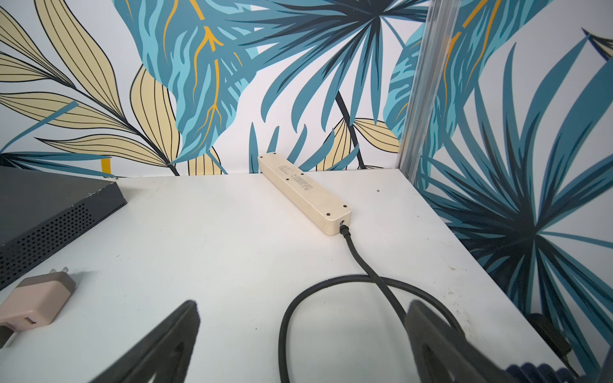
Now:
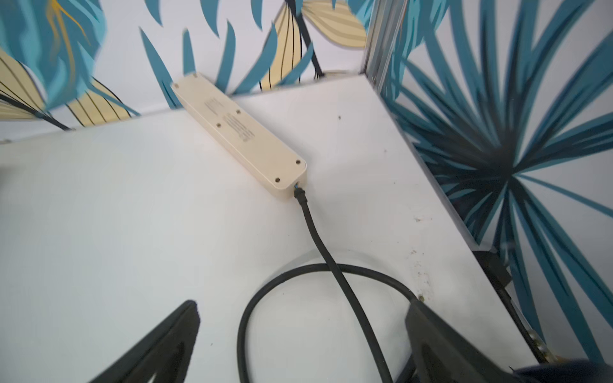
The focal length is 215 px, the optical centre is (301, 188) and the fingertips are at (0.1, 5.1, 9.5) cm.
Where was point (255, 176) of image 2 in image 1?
[309, 217]
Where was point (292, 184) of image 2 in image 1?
[339, 220]
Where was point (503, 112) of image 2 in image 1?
[513, 183]
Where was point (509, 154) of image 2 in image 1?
[528, 216]
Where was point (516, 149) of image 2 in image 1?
[532, 210]
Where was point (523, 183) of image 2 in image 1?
[547, 239]
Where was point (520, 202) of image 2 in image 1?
[551, 259]
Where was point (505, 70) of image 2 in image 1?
[506, 154]
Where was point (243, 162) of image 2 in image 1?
[301, 205]
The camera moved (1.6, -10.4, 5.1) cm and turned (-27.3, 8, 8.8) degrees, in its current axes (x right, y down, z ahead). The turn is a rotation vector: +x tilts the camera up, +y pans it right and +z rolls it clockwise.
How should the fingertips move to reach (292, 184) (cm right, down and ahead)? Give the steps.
In image 1: (339, 220)
Lens distortion: small
With the camera's turn undone = (339, 220) rotated by (27.3, -8, -8.8) degrees = (306, 111)
Shift in y = 111 - 184 = -73 px
Pixels from centre = 111 - 188 = -77 px
Depth = (focal length · move down - pixels from centre · move ahead) / shift = (215 · (-10.4) - (-77) · 5.1) / (-73) = (-2236 - (-392.7)) / (-73) = -1843.3 / (-73) = 25.3 cm
Right of the camera = (x - centre x) · depth / focal length = (292 - 301) · 25.3 / 215 = -1.1 cm
Down from the camera = (y - centre y) · depth / focal length = (184 - 188) · 25.3 / 215 = -0.5 cm
From the fingertips = (right, down, depth) - fingertips = (-1.1, -0.5, 25.3) - (0.1, 5.1, 9.5) = (-1.2, -5.6, 15.8) cm
Would closing now pinch that exact spot? no
